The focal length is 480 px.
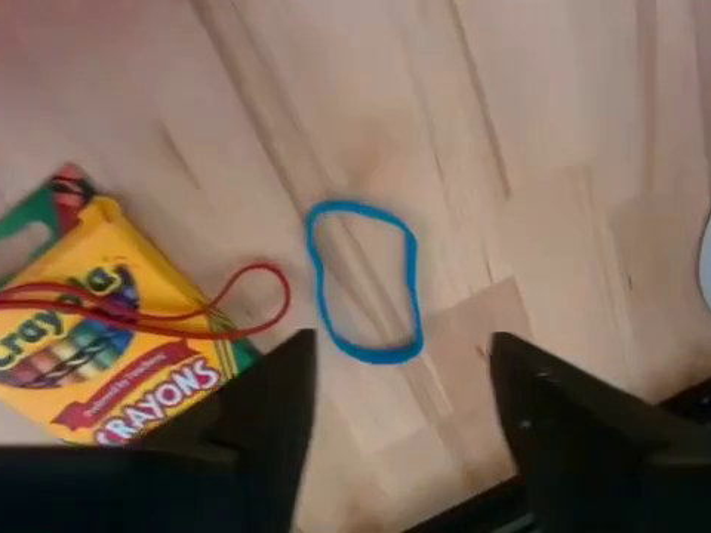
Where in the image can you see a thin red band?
(184, 320)

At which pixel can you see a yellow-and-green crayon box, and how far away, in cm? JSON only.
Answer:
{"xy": [80, 348], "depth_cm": 15.6}

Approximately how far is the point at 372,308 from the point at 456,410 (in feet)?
0.22

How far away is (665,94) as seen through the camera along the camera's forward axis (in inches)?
6.80

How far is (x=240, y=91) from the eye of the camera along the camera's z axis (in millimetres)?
145

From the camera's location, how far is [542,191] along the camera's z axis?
17.8 cm

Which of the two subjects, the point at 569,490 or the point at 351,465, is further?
the point at 351,465

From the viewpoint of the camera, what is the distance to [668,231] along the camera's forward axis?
7.72 inches

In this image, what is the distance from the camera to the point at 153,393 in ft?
0.55

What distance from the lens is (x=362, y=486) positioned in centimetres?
21.5

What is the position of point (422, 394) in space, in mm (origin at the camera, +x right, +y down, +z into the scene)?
(28, 54, 203)

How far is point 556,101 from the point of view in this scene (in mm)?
166

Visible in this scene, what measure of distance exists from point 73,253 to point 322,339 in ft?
0.29

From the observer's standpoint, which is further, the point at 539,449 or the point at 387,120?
the point at 387,120

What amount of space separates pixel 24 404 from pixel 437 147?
162 mm

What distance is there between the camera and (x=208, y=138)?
149 mm

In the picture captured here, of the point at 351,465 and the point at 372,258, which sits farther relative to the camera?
the point at 351,465

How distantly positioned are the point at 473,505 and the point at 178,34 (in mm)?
231

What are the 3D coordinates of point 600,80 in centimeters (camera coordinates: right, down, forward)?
(8.5, -6.5, 16.6)
